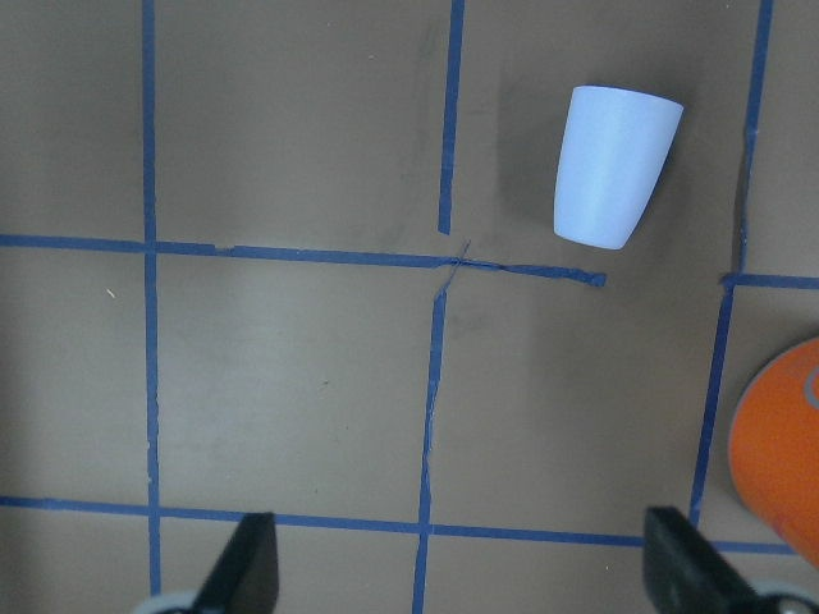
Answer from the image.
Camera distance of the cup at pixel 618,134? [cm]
around 40.6 centimetres
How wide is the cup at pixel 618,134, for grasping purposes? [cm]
around 6.9 centimetres
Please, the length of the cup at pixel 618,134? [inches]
around 4.2 inches
